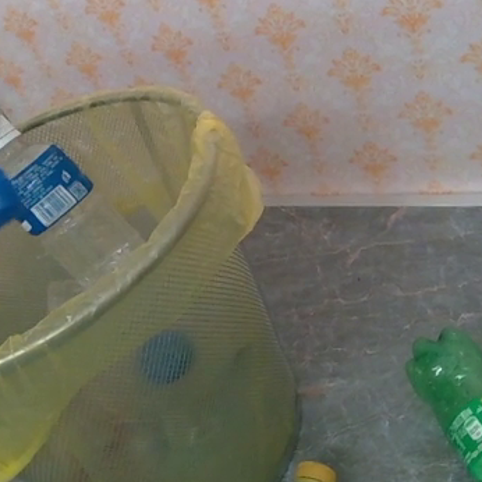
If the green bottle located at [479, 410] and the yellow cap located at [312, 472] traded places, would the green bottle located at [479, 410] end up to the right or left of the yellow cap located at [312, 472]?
left

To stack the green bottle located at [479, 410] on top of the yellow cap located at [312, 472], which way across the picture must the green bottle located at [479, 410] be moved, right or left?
left

